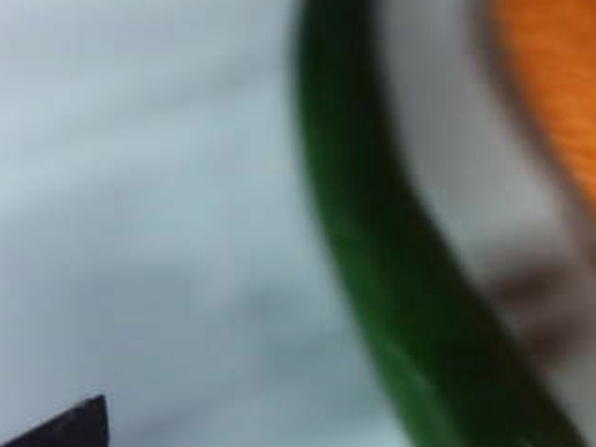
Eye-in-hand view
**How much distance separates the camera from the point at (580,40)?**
164 mm.

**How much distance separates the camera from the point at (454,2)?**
207 mm.

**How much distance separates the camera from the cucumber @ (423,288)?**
159 mm.

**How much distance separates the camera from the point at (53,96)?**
213 mm.

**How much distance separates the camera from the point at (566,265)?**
198 mm.

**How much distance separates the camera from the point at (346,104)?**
176 mm.

